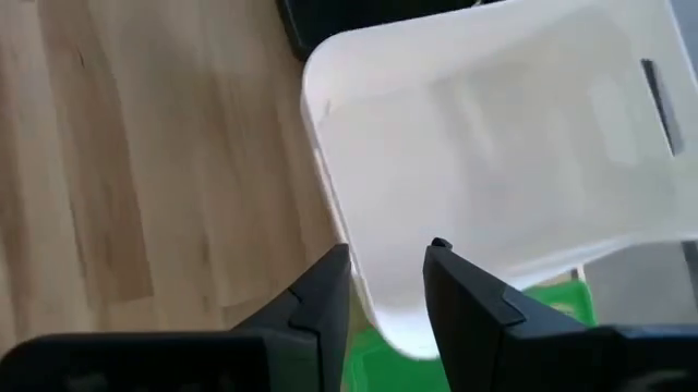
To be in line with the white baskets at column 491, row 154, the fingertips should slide 9.7 centimeters right.
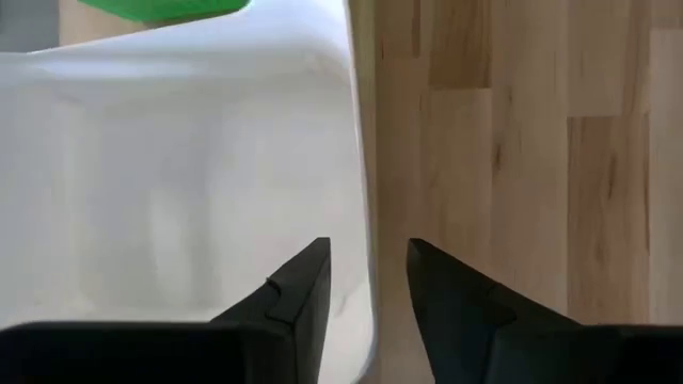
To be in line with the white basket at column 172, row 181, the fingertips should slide 11.6 centimeters left.
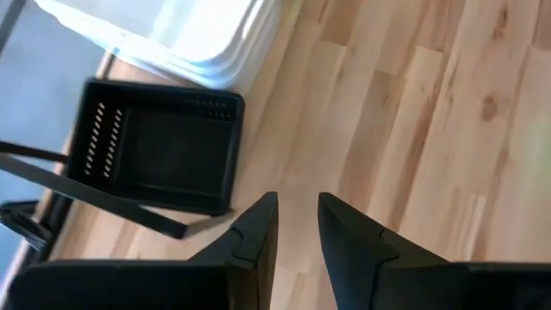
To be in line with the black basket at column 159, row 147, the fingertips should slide 15.2 centimeters left.
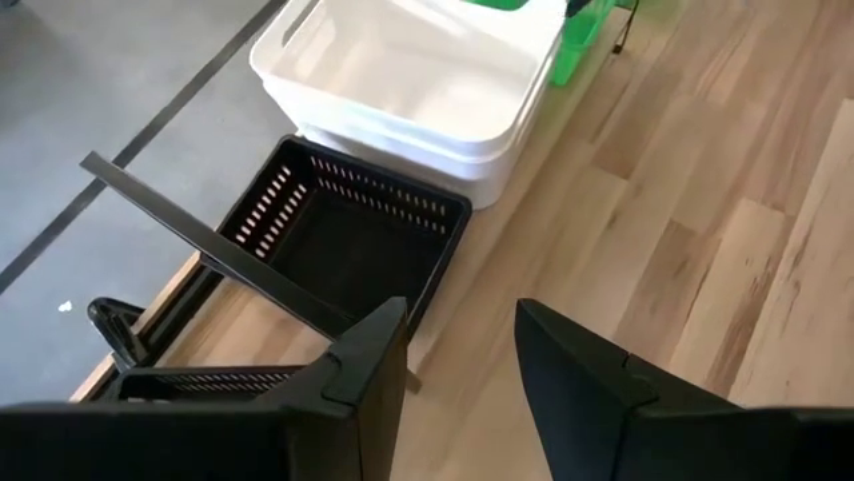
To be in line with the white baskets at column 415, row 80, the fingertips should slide 2.5 centimeters left.
